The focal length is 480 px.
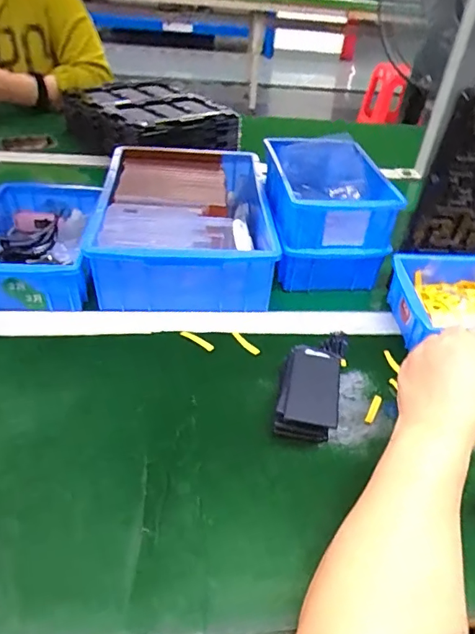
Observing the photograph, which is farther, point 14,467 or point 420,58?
point 420,58

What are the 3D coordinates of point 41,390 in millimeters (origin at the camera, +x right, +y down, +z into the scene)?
(-181, 68, 443)

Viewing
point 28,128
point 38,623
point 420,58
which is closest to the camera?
point 38,623

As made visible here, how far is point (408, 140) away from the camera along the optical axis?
1.092 metres

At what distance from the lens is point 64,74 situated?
999 mm

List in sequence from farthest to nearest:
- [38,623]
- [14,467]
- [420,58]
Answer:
[420,58] > [14,467] > [38,623]

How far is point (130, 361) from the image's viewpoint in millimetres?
484

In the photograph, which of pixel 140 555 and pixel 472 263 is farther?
pixel 472 263

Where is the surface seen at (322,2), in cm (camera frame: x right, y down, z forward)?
(38.9, -142.8, 226.6)

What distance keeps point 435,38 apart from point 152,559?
56.45 inches

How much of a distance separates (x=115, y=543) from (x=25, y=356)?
0.223 m

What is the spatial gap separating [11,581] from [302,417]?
23.7 cm

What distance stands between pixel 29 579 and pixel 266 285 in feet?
1.141

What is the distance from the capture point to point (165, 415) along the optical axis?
433mm

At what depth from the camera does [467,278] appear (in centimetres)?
56.6

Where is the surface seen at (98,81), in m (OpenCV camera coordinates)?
(-0.292, -0.496, 1.055)

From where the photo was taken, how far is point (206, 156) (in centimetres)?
70.4

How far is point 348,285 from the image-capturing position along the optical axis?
605 millimetres

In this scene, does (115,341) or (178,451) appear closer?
(178,451)

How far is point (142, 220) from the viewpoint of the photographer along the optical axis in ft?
1.809

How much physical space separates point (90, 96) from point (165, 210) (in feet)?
1.389

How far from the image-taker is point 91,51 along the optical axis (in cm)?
99.2

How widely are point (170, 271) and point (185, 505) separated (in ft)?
0.791
